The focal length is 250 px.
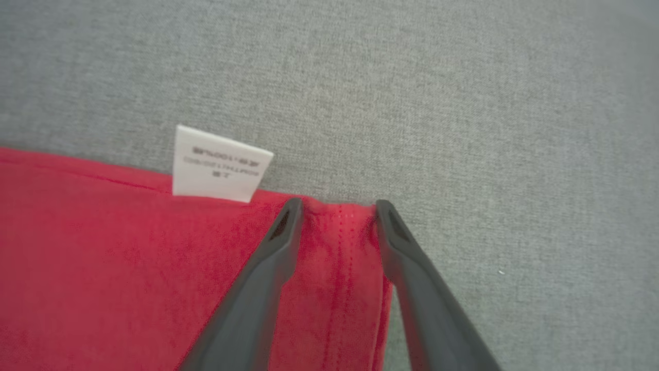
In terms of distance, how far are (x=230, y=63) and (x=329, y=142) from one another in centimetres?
5.8

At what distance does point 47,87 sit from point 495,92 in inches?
8.28

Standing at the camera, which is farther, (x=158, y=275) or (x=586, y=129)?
(x=586, y=129)

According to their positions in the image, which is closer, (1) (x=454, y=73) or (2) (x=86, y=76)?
(2) (x=86, y=76)

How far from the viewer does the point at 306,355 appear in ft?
0.331

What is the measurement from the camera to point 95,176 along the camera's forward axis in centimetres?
9.8

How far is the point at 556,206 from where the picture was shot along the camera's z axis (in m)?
0.127

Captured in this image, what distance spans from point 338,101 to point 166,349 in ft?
0.405

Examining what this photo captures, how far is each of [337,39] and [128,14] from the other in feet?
0.322

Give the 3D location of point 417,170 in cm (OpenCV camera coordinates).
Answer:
(4.1, -0.6, 11.8)

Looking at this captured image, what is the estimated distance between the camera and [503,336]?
0.362 feet

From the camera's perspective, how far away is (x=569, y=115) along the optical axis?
14.1 cm

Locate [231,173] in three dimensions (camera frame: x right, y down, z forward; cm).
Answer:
(-3.3, -0.3, 8.5)

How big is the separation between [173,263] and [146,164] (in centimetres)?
4.1

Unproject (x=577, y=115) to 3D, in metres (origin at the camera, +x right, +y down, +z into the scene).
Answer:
(0.145, -0.040, 0.142)

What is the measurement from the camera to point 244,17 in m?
0.121

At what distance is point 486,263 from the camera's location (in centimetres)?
11.5

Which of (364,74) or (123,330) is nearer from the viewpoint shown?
(123,330)

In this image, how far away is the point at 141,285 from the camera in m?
0.096

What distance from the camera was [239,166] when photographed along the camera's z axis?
0.270 ft

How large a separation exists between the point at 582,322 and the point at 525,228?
0.182 feet
